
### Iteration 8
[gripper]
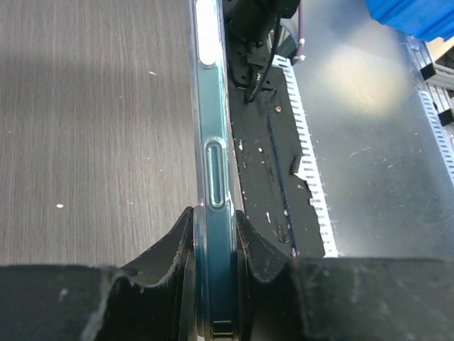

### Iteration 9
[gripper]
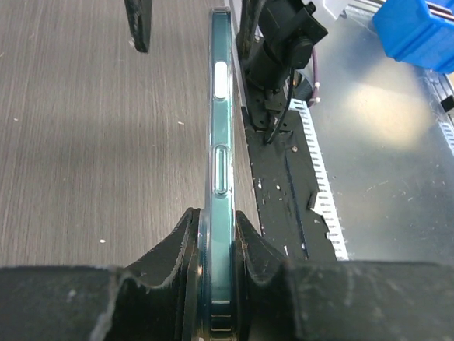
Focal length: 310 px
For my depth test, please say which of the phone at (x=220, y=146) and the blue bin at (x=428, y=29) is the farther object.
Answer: the blue bin
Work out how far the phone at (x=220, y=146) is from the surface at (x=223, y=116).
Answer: ~1.3 cm
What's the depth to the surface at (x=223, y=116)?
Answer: ~11.8 cm
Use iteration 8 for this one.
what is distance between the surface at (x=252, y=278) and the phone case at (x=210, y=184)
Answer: ~3.7 cm
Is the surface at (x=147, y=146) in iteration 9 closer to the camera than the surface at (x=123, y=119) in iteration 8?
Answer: no
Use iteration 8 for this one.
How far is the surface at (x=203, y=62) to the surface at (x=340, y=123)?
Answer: ~43.3 cm
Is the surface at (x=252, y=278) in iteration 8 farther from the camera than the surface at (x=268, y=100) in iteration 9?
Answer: no
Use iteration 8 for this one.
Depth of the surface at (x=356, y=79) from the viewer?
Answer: ~55.2 cm
